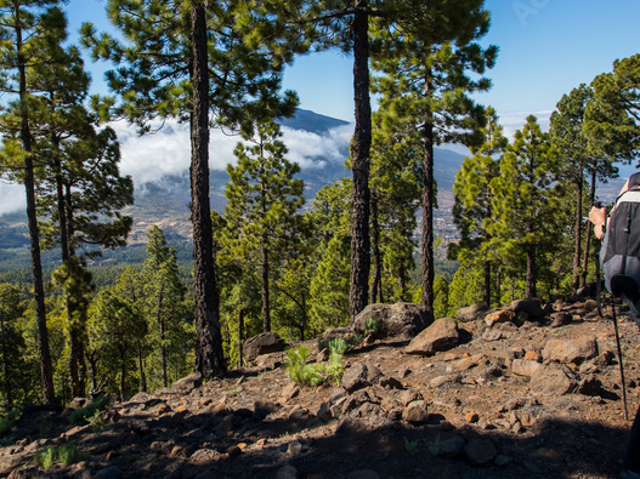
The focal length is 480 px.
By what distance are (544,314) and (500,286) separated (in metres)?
39.1

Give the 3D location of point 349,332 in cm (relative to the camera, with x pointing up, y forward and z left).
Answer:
(-172, 966, -45)

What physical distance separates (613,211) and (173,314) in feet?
110

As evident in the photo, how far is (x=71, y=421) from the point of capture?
7.56 m

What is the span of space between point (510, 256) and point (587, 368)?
19.2m

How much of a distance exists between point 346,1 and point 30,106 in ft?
31.0

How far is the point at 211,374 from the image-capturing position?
8942 millimetres

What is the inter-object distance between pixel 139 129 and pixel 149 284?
23490mm

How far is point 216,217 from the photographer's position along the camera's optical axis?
87.6 feet

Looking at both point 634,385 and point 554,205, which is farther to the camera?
point 554,205

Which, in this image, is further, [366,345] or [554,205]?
[554,205]

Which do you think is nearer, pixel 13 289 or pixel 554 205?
pixel 554 205

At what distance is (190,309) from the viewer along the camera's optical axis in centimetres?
3817

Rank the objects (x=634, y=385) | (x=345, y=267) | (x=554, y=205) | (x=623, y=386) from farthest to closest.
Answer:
1. (x=345, y=267)
2. (x=554, y=205)
3. (x=634, y=385)
4. (x=623, y=386)

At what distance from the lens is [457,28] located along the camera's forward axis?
31.5 ft

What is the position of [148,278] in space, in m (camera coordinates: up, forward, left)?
(-2.72, 34.13, 12.74)

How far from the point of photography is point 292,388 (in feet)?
22.5

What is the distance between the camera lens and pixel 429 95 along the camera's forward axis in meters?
18.1

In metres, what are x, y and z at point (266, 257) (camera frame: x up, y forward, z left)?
(-0.81, 24.87, 2.96)

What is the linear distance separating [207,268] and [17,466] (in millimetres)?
4227

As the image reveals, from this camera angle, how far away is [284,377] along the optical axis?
26.3ft

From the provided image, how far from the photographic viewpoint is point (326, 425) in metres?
5.53

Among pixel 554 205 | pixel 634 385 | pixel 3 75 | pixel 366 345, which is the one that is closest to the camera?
pixel 634 385
